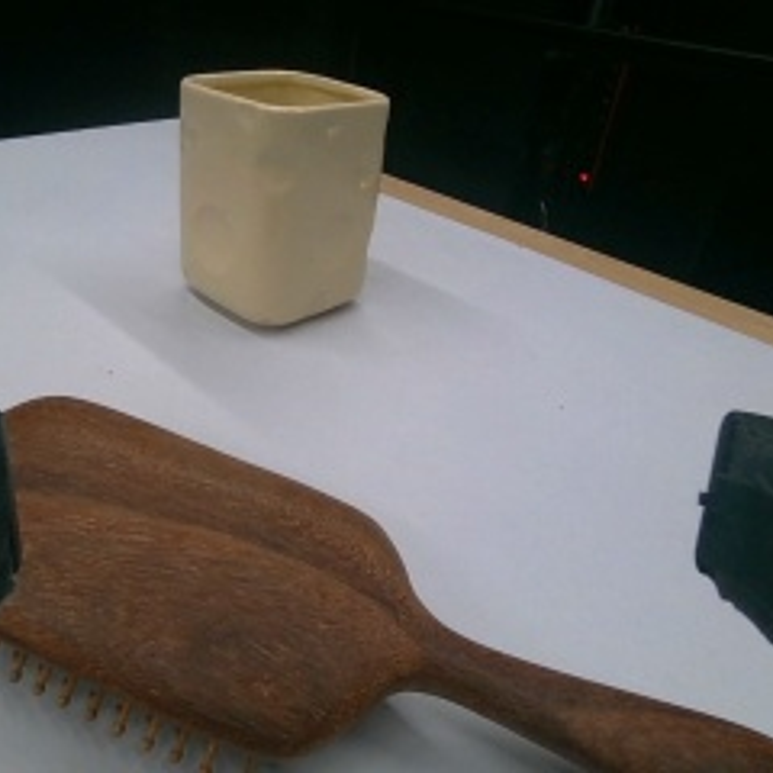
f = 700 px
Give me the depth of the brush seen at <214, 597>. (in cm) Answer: around 16.2 centimeters
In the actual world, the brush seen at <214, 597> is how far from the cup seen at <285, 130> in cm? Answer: around 20.9 centimeters
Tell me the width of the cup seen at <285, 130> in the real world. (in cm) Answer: around 9.6 centimeters
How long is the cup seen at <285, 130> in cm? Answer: around 13.5 centimeters
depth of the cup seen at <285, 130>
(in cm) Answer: around 29.8 centimeters
